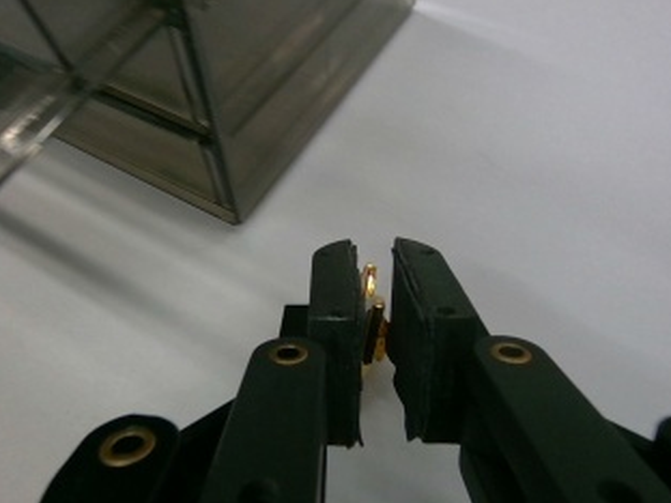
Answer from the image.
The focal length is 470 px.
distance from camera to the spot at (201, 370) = 121 millimetres
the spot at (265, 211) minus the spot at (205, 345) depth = 23 millimetres
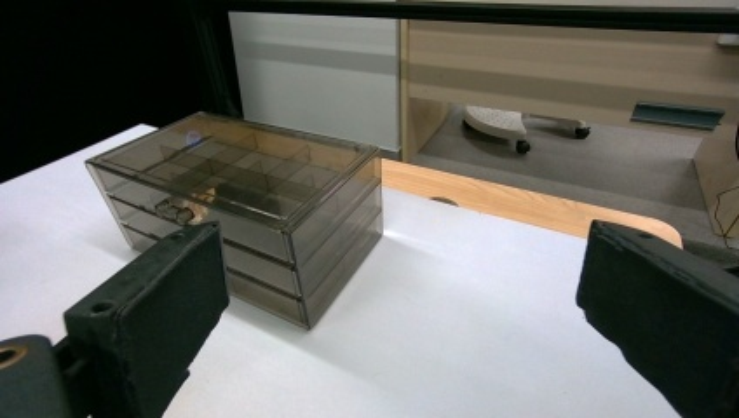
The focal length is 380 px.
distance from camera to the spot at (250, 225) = 265 millimetres
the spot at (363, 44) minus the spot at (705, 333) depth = 1399 millimetres
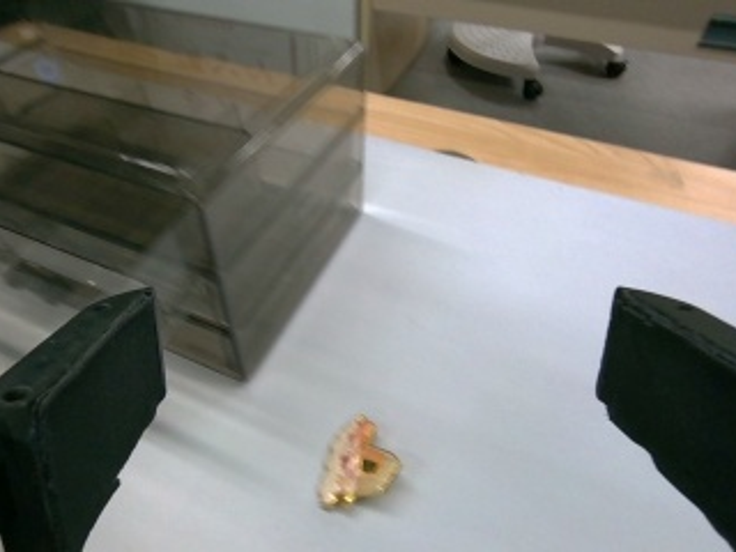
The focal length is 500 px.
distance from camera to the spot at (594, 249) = 290 millimetres
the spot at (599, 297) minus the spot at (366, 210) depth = -44 millimetres
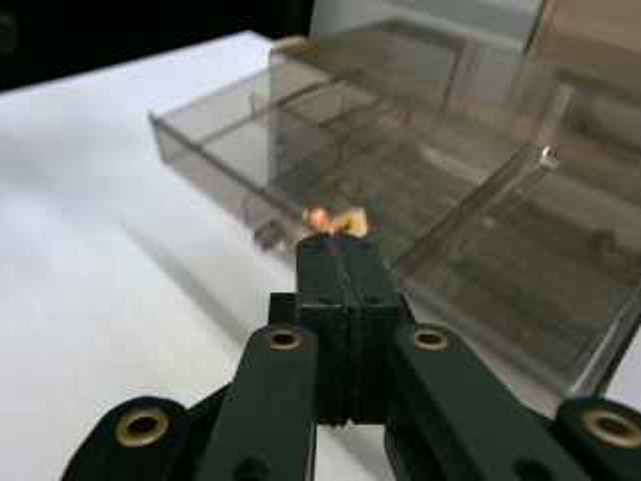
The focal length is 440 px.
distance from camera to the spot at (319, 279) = 85 millimetres
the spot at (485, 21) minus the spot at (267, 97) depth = 1056 millimetres
